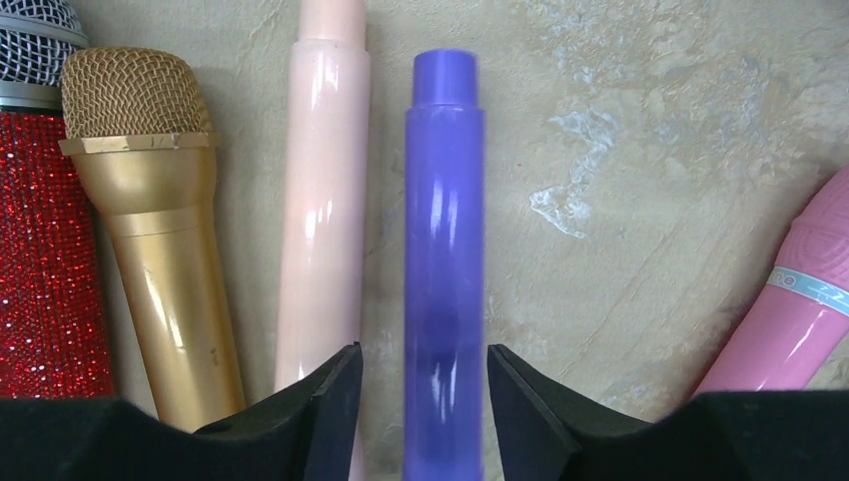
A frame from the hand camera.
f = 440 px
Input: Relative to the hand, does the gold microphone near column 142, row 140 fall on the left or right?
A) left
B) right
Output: A)
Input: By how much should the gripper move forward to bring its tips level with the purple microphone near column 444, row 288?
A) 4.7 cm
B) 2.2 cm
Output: B)
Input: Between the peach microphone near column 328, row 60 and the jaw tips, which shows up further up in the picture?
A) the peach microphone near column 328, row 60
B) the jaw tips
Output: A)
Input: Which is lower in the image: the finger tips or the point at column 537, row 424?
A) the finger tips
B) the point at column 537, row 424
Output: B)
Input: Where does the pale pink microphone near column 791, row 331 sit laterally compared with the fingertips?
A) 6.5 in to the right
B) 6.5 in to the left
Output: A)
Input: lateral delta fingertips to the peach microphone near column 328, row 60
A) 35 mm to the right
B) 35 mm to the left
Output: B)
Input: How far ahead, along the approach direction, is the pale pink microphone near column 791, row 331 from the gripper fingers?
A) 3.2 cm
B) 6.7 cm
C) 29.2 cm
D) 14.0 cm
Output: A)
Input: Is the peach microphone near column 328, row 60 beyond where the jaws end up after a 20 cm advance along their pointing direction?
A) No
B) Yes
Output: A)
